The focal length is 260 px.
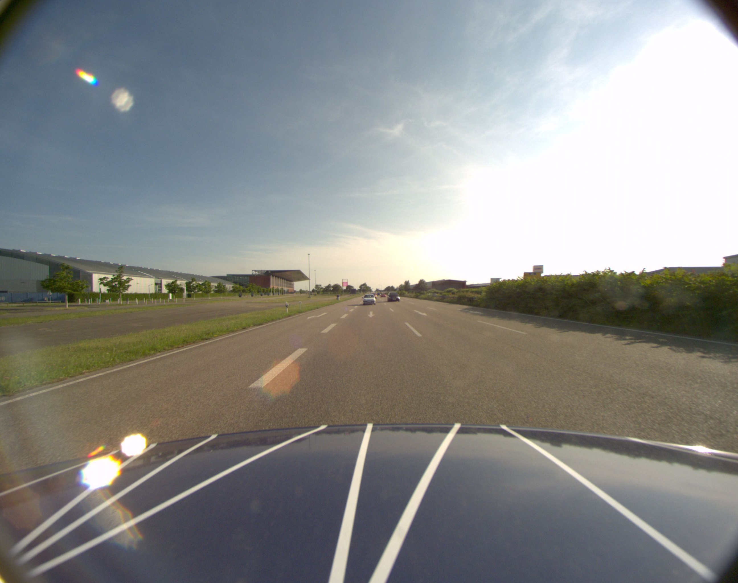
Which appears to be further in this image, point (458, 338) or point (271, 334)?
point (271, 334)

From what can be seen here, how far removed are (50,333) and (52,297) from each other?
55384mm

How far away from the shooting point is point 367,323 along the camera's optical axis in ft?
45.2

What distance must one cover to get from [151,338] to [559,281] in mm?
19620

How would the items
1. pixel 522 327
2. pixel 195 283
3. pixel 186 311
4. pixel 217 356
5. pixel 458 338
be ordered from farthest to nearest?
pixel 195 283 > pixel 186 311 > pixel 522 327 > pixel 458 338 > pixel 217 356

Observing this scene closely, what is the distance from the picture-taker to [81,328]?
20340 millimetres

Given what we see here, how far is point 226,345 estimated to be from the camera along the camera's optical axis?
8986 mm

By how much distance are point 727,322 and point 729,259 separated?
155 feet

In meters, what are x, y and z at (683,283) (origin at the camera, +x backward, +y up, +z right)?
(-8.30, 0.34, 10.03)

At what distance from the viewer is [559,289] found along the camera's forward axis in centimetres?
1339

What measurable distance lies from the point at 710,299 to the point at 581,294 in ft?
16.0

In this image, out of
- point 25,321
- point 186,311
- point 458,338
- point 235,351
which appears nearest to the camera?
point 235,351

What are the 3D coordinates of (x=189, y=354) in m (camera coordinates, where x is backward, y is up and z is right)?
(-7.79, -1.80, -5.43)

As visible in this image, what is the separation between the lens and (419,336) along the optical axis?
31.1ft

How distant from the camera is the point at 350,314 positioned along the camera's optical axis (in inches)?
769

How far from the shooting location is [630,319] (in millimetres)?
9780

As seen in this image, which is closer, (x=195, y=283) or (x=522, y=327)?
(x=522, y=327)

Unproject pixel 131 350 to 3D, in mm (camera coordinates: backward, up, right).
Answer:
(-8501, -1835, -7828)

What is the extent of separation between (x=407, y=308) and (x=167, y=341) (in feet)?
60.8

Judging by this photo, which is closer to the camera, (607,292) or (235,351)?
(235,351)

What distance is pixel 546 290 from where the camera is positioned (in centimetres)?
1483

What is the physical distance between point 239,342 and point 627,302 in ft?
48.0

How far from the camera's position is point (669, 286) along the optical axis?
8.66 meters
